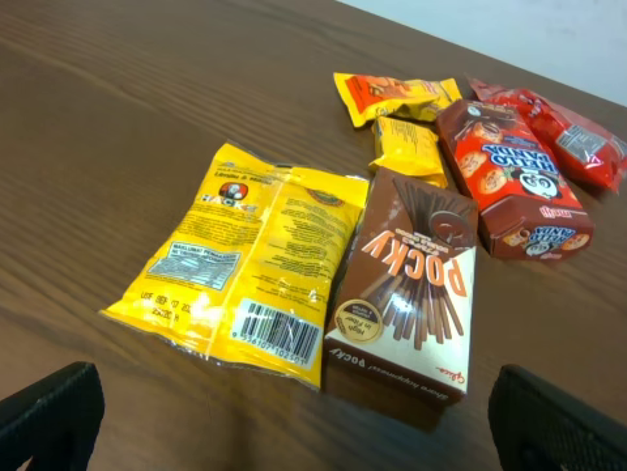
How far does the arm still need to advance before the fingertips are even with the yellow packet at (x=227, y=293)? approximately 11.0 cm
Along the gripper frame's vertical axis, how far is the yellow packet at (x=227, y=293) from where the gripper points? 4.9 cm down
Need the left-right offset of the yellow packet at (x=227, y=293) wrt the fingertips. 3.2 cm to the left
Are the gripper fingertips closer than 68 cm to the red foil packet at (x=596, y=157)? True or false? true
